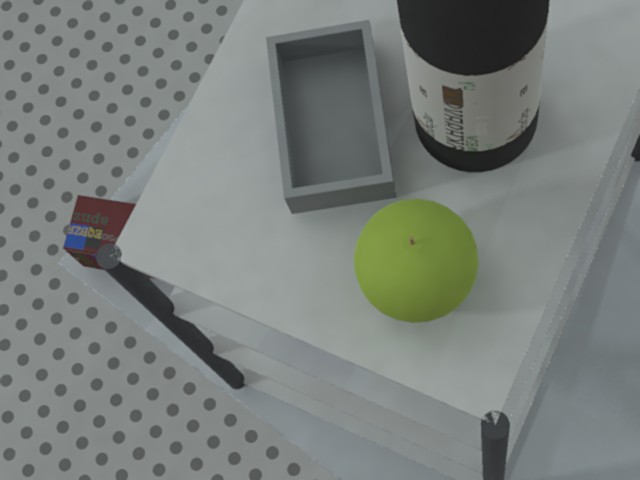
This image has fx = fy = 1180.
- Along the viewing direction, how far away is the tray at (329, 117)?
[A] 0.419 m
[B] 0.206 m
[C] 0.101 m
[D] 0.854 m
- [D]
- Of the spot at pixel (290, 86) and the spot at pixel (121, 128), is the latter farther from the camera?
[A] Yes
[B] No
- [A]
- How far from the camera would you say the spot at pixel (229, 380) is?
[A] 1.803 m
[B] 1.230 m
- [B]
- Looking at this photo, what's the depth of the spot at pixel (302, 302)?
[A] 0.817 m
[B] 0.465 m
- [A]
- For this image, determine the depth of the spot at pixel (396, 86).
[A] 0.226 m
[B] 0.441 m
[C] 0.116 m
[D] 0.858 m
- [D]
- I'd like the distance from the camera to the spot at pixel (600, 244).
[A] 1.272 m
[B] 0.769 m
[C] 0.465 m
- [A]
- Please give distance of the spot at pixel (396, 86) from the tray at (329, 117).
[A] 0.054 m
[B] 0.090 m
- [A]
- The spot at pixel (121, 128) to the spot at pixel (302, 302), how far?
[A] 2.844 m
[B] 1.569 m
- [B]
